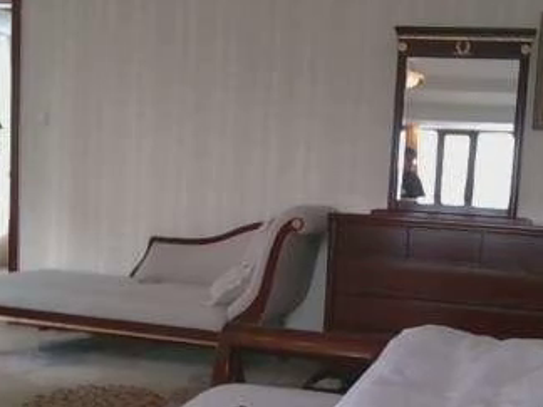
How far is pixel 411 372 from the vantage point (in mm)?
1235

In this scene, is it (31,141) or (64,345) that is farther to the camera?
(31,141)

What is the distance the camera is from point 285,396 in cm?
163.3

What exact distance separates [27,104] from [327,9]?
76.00 inches

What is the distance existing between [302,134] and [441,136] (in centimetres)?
77.8

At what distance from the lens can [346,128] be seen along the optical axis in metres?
3.697

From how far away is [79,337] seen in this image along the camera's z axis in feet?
13.027

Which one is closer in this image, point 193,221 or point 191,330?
point 191,330

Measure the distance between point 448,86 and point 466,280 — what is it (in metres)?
1.084

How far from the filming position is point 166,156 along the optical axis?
4.028m

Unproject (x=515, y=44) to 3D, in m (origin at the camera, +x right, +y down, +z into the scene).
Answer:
(1.259, -0.825, 3.362)

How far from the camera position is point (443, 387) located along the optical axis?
116.3cm

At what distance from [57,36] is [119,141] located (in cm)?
73.8

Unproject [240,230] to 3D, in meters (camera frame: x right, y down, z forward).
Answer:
(-0.168, 0.158, 3.805)

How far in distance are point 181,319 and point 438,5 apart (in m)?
2.105

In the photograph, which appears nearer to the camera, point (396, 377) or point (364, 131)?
point (396, 377)

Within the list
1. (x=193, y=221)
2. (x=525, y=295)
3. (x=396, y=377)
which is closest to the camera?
(x=396, y=377)

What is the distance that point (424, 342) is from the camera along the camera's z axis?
1473mm

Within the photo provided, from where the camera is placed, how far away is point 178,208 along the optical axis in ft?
13.143

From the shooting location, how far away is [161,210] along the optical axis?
404.0 centimetres

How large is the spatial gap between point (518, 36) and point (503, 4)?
209mm

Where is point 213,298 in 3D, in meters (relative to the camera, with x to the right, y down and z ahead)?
(-0.276, 0.469, 3.252)

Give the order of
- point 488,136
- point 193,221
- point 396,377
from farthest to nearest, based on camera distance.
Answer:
point 193,221 > point 488,136 > point 396,377
